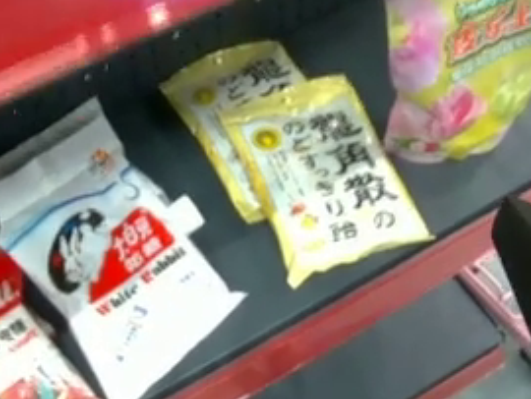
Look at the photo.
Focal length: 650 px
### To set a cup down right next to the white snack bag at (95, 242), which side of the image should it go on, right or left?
left

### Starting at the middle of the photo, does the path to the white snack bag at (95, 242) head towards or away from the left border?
towards

